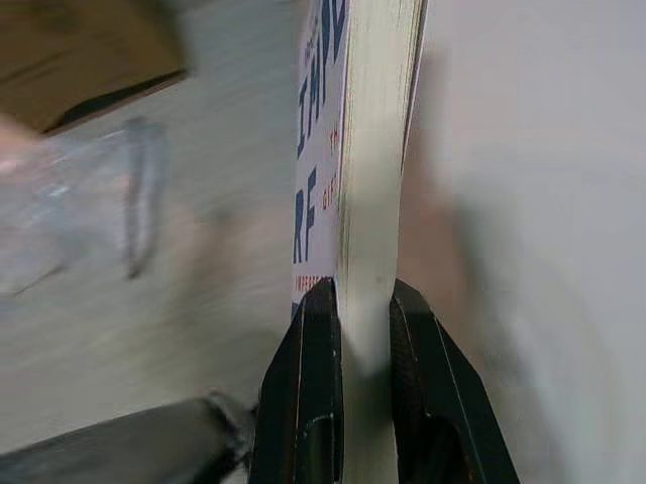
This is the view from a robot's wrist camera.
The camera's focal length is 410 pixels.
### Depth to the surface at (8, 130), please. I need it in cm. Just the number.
102.3

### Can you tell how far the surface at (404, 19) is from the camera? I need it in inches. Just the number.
3.2

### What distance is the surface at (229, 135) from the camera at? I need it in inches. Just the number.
34.4

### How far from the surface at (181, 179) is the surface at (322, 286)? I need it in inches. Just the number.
32.8

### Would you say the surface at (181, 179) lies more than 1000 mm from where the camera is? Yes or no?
no

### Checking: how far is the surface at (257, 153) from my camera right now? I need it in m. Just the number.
0.846

